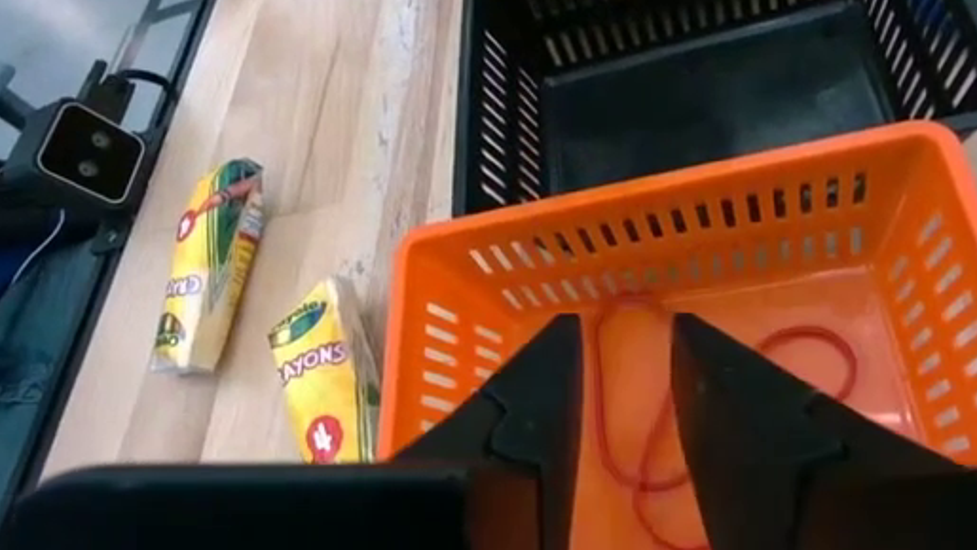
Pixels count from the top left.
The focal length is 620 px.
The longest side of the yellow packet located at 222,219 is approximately 95 mm.
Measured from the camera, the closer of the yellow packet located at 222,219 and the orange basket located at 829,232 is the orange basket.
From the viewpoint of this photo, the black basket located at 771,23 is 246 mm away.
